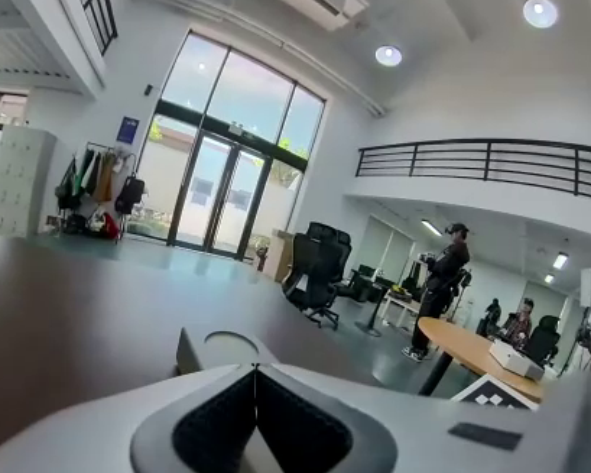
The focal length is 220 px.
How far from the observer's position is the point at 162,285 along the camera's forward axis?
53.7cm

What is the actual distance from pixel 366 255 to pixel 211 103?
222.61 inches

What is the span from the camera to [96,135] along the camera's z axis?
101.81 inches

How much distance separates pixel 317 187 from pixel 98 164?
4.468 meters

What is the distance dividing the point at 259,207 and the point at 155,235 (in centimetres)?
231.3

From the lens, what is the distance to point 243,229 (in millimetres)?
4783

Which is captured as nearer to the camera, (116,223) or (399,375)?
(399,375)

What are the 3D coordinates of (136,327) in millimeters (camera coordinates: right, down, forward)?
(-295, 170, 321)

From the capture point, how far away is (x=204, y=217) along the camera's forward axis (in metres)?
4.265

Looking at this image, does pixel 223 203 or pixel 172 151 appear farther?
pixel 223 203

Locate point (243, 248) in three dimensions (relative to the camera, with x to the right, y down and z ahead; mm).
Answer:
(-1165, 254, 4813)

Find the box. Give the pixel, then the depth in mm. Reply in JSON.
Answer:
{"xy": [216, 349], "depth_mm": 257}

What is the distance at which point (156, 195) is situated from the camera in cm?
364.3

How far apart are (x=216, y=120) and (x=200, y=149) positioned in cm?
67.9

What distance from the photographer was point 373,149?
5411 mm

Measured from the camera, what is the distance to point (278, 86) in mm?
4548

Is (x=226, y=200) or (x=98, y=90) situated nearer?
(x=98, y=90)

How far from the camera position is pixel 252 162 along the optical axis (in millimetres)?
4599
